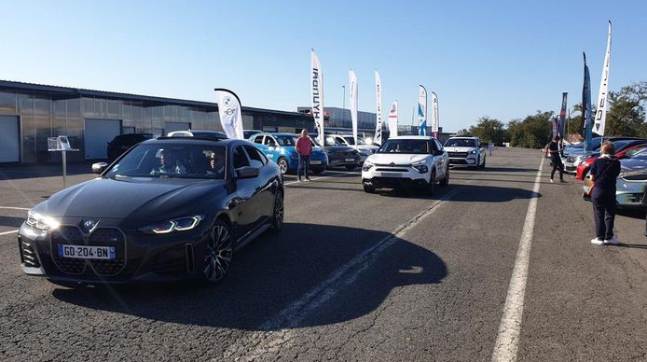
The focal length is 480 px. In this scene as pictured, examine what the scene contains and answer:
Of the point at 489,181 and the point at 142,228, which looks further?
the point at 489,181

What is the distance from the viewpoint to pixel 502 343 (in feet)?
12.0

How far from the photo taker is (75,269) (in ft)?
14.0

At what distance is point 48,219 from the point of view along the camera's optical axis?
436 cm

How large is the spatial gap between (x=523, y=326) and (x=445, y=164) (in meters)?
11.0

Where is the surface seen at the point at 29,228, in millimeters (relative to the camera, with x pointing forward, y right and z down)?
(4498, -2773, 444)

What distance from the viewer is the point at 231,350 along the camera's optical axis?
11.4 ft

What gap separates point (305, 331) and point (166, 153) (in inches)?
128

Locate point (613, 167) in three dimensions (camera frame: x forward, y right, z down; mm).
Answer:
(7063, 4245, -197)

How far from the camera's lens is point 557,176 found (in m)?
20.3

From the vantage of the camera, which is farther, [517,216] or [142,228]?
[517,216]

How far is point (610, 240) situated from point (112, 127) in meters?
29.5

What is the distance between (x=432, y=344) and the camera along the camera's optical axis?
11.9 feet

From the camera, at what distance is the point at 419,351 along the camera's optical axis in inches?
139

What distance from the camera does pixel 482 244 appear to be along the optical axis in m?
7.06

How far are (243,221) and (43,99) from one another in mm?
25222

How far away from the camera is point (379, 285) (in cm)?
504

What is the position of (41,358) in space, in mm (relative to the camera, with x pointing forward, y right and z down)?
(3308, -1958, 1233)

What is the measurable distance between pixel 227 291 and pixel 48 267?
5.33 ft

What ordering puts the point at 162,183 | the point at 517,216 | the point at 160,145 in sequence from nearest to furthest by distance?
the point at 162,183, the point at 160,145, the point at 517,216

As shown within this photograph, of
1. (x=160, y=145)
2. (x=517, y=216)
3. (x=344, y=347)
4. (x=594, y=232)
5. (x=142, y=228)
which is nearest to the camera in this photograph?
(x=344, y=347)

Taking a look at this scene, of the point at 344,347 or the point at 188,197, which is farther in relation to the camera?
the point at 188,197

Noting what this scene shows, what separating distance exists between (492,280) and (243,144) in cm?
376
